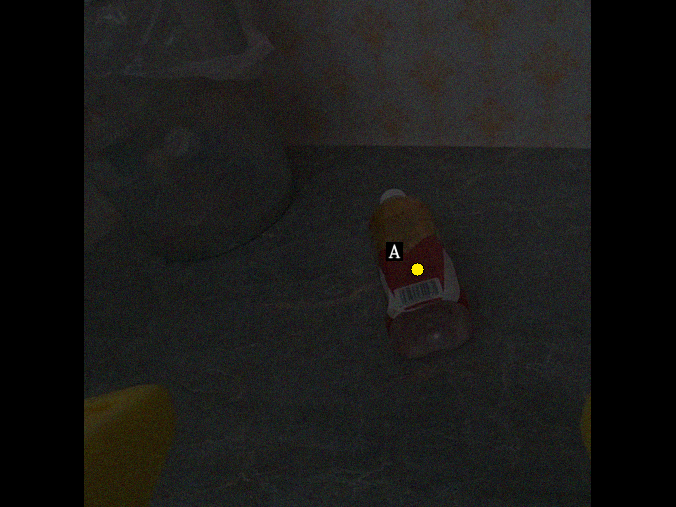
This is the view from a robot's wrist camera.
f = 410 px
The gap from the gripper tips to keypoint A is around 0.224m.
